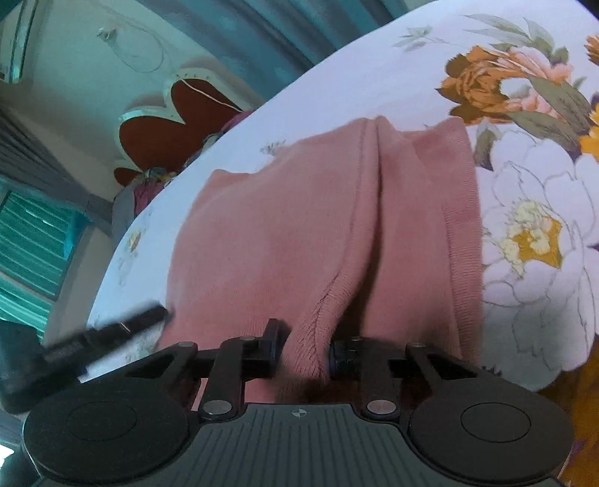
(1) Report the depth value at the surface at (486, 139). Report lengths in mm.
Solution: 143 mm.
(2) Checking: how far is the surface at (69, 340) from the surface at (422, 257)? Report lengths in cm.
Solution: 24.7 cm.
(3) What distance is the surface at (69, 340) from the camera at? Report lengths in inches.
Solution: 6.1 in.
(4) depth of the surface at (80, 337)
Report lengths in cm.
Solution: 16.1 cm.
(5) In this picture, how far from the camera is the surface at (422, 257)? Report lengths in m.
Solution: 0.123 m.
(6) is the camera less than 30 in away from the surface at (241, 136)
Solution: Yep.
